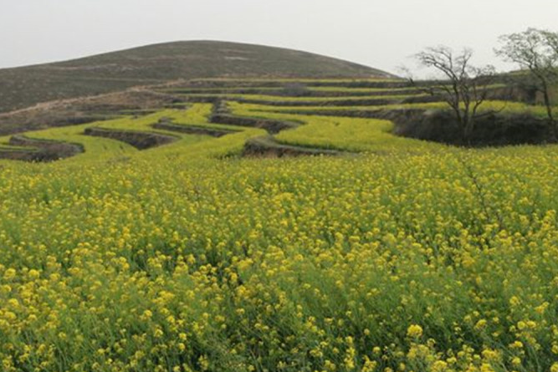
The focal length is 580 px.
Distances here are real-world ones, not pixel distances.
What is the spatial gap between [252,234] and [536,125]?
79.5 ft

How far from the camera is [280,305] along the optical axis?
790 centimetres

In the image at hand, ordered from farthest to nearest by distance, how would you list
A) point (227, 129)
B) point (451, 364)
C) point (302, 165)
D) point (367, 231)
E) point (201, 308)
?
1. point (227, 129)
2. point (302, 165)
3. point (367, 231)
4. point (201, 308)
5. point (451, 364)

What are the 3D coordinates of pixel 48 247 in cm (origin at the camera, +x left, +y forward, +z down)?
(461, 1224, 123)

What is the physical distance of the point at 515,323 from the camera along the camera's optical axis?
7.11m

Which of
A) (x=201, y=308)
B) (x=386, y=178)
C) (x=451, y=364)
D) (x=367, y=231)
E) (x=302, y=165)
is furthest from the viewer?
(x=302, y=165)

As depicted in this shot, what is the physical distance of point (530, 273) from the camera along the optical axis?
26.8 feet

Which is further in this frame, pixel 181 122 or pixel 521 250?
pixel 181 122

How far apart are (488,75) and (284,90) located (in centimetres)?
3720

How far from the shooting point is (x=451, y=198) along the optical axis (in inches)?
536

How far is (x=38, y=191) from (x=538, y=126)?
24527 mm

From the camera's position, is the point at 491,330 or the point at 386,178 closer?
the point at 491,330

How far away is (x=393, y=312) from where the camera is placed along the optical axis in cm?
760

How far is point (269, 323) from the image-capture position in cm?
808

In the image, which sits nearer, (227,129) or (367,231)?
(367,231)

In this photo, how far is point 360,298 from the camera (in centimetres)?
798

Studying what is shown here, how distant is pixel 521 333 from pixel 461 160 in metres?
13.6

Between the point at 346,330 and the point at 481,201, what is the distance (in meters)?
6.60

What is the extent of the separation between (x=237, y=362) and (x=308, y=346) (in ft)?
2.99

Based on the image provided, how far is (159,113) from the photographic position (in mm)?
66724

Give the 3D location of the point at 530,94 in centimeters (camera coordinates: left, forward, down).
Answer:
(-1571, 3511, -567)

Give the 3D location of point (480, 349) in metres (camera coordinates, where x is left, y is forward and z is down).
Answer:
(-2.47, 7.12, 2.00)

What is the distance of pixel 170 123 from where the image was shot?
53157 mm
